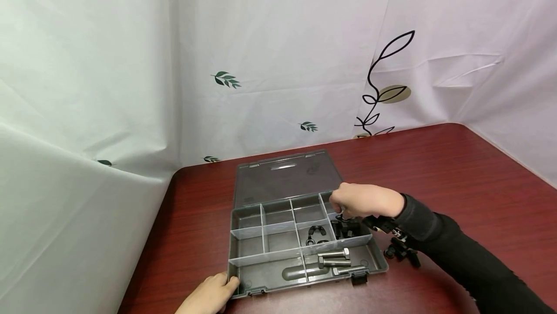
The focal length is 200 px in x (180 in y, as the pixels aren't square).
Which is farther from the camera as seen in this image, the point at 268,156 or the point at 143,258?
the point at 268,156

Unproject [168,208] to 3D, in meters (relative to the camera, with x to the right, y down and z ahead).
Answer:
(-0.336, 0.165, 0.590)

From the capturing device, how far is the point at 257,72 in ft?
1.547

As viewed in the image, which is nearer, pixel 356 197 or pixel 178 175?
pixel 356 197

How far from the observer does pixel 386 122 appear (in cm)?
64.7

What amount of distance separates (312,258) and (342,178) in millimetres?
241

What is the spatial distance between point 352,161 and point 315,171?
178 mm

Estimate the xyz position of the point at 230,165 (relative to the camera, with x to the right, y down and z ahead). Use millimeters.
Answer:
(-179, 30, 691)

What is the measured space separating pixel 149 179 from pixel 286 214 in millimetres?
345

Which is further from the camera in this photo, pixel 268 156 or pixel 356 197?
pixel 268 156

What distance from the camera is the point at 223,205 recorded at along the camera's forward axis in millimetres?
570

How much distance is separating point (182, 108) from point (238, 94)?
6.15 inches

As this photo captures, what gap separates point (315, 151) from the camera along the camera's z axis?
2.180 feet

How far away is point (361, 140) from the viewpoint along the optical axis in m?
0.690

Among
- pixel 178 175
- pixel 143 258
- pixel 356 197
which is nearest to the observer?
pixel 356 197

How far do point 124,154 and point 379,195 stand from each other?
54.0cm

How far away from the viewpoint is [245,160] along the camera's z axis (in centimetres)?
70.6

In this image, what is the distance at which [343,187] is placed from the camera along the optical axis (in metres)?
0.355

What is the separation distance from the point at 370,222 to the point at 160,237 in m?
0.512

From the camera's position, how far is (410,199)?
29.6cm

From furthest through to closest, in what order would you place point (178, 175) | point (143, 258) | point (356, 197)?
point (178, 175) > point (143, 258) > point (356, 197)

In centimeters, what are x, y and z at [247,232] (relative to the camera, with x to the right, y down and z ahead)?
(-8.3, 19.2, 46.5)

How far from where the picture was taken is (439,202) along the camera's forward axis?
448 mm
